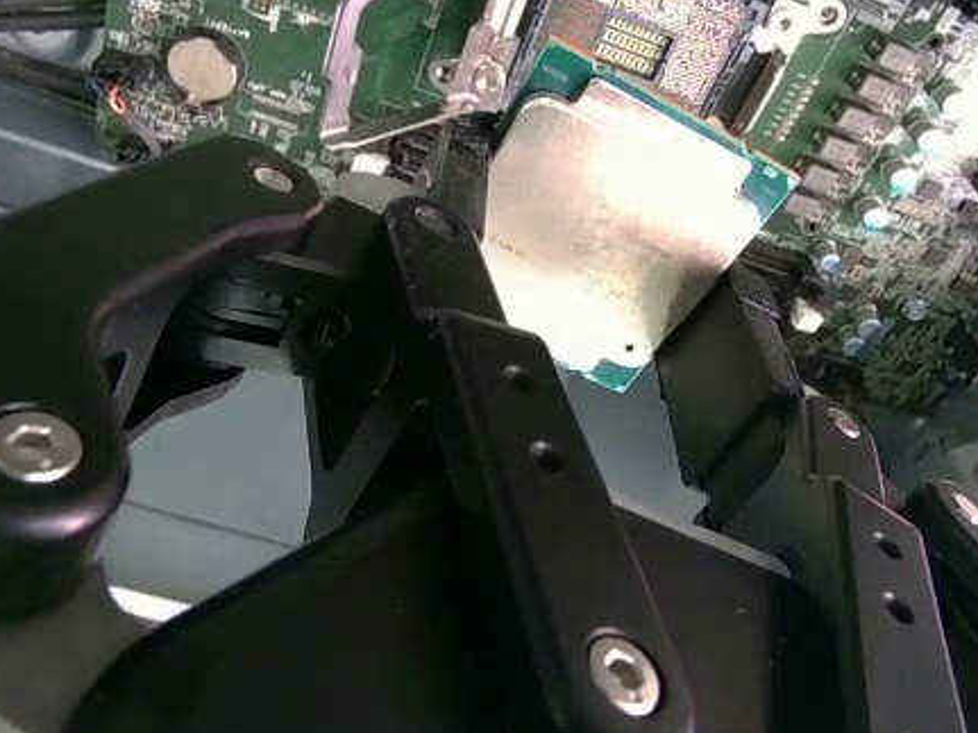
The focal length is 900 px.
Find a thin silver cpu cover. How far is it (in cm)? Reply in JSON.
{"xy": [620, 203], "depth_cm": 14.4}
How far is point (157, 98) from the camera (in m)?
0.27
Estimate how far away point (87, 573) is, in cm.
6.6
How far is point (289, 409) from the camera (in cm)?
23.0
